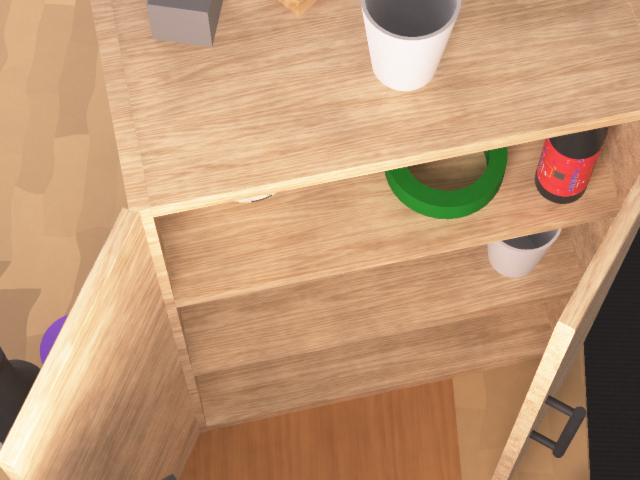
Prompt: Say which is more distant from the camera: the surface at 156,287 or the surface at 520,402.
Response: The surface at 520,402.

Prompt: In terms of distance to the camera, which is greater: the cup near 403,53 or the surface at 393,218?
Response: The surface at 393,218.

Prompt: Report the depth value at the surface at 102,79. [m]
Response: About 1.7 m.

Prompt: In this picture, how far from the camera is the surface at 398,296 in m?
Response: About 1.4 m.

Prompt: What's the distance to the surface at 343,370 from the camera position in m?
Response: About 1.5 m.

